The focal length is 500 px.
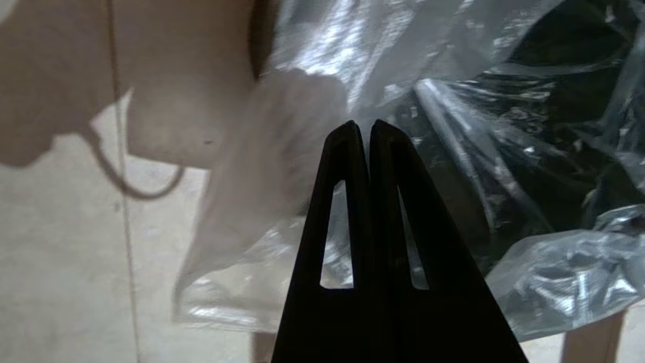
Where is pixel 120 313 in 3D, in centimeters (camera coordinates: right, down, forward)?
(-20.4, 13.2, 50.9)

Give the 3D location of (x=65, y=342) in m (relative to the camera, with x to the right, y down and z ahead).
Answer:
(-0.256, 0.159, 0.502)

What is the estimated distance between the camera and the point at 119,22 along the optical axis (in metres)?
0.428

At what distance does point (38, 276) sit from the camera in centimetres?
47.4

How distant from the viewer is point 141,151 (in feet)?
1.529

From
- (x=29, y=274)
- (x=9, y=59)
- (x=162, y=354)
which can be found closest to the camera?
(x=9, y=59)

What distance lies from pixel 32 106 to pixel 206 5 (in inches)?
6.87

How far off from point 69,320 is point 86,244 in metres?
0.081

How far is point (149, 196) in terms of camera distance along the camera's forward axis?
48.1 centimetres

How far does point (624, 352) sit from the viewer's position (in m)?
0.751

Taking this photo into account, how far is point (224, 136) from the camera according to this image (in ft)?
1.588

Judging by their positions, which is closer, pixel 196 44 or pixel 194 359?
pixel 196 44

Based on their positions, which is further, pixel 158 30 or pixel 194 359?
pixel 194 359

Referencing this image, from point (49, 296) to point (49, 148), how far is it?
14.6 centimetres

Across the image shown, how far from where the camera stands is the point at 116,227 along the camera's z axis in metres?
0.481

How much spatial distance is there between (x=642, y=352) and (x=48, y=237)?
0.816 m

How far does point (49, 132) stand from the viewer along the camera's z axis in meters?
0.439

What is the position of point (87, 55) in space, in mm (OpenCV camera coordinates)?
(-204, -109, 429)

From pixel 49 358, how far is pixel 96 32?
0.323 metres

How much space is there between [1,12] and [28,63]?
4.4 cm

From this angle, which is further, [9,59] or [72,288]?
[72,288]

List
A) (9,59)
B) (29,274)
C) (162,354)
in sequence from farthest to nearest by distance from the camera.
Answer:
(162,354) > (29,274) > (9,59)

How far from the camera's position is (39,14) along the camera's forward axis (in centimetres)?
41.0
